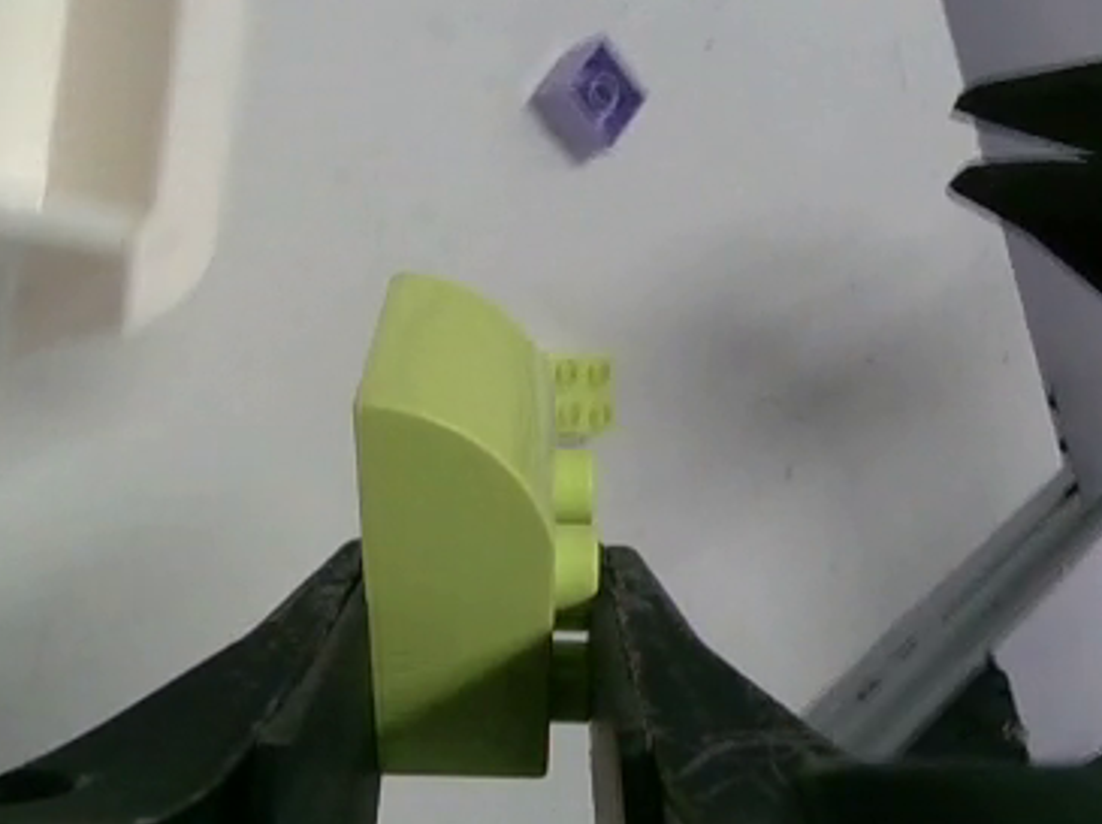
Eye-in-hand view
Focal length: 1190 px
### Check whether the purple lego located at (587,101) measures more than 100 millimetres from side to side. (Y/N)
N

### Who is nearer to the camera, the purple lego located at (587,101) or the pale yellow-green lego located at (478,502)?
the pale yellow-green lego

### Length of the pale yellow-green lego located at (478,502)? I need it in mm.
54 millimetres

